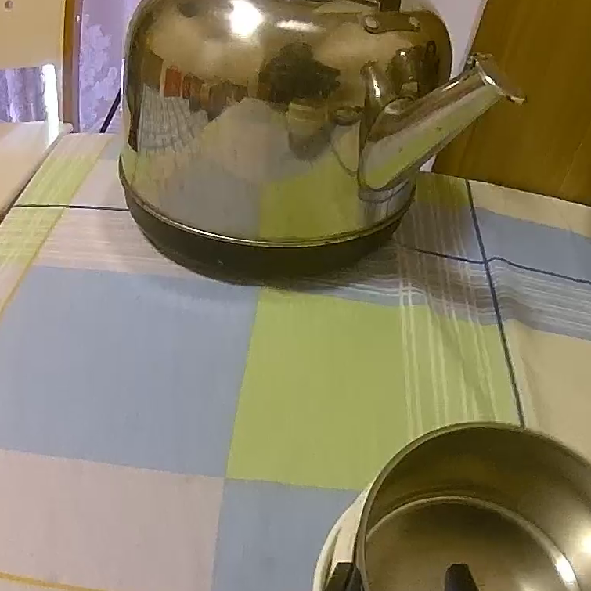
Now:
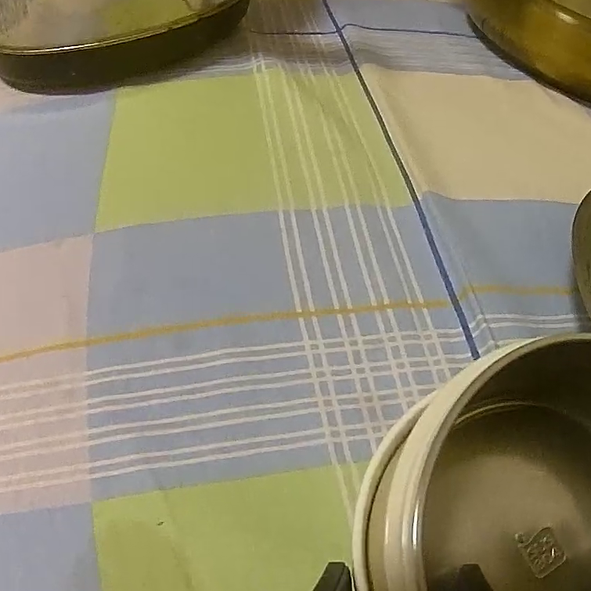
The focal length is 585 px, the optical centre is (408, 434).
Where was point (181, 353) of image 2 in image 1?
out of view
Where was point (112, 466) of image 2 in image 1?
out of view
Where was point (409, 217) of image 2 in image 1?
hidden
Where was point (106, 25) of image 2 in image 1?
[263, 222]
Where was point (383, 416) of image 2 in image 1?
out of view
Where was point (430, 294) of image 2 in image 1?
out of view
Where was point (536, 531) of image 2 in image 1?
out of view
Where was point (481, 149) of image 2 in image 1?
out of view
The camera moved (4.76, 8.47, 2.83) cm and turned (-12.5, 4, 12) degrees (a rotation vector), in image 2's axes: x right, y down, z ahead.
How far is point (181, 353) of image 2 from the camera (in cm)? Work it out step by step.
Match in image 1: out of view, so can't triangulate
Depth by eye ≈ 23.8 cm
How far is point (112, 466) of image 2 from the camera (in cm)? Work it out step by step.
Match in image 1: out of view, so can't triangulate
Depth by eye ≈ 21.1 cm
